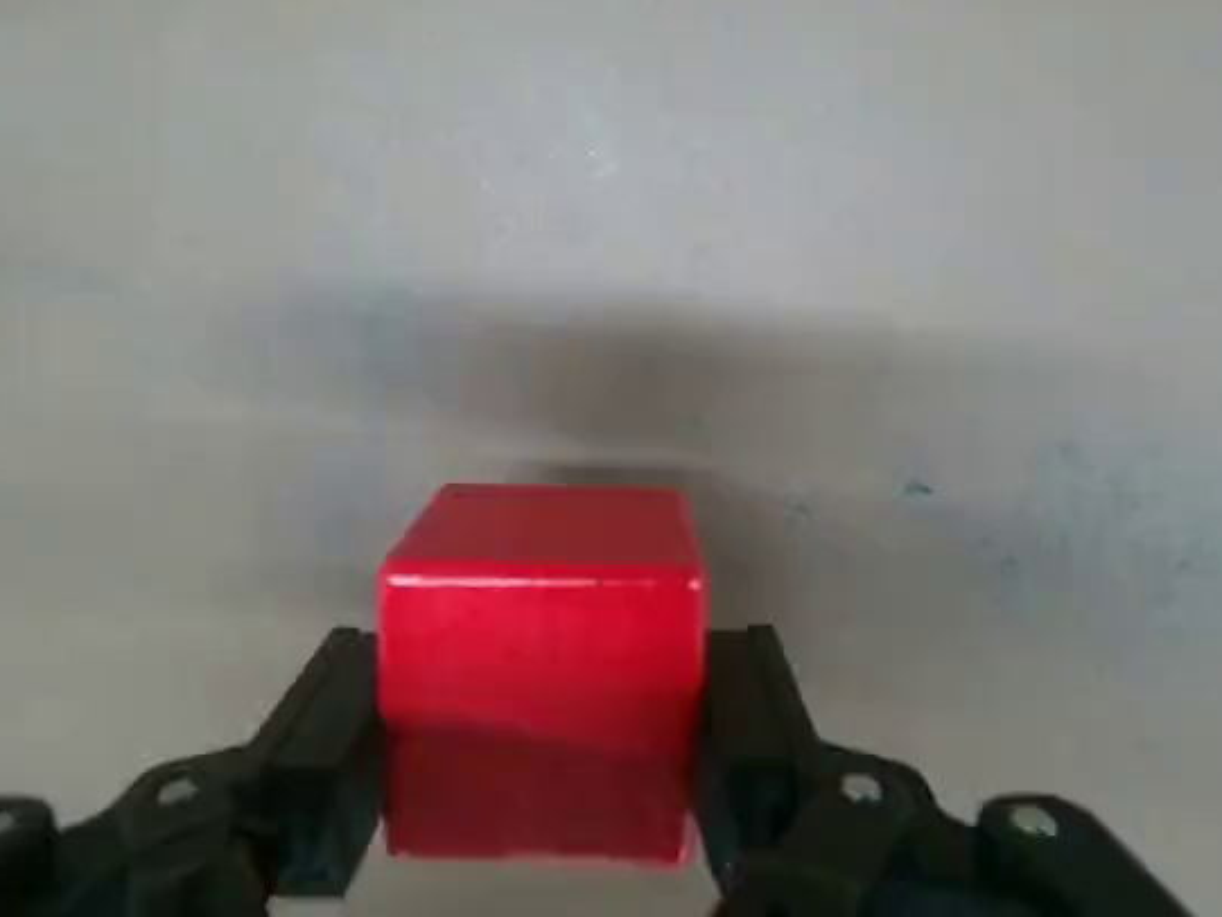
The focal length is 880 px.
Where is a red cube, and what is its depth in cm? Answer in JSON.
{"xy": [545, 610], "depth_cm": 11.8}
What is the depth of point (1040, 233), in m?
0.219
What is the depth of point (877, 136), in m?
0.217
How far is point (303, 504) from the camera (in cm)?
23.5
